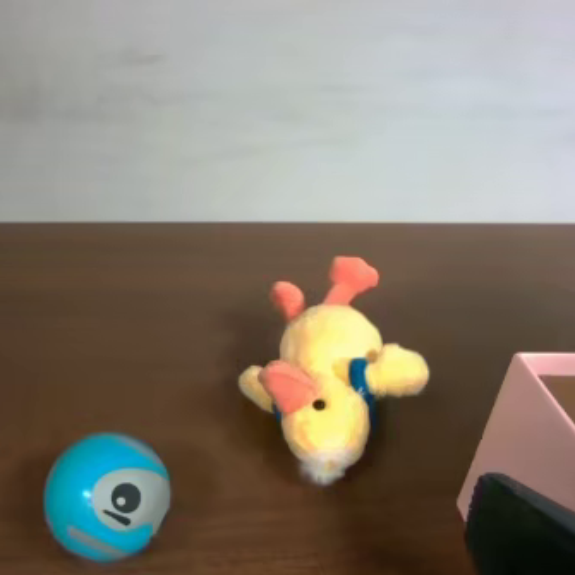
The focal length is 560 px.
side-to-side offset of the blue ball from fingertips 4 centimeters to the left
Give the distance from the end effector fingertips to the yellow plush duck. approximately 24 centimeters
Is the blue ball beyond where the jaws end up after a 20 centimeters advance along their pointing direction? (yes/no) no
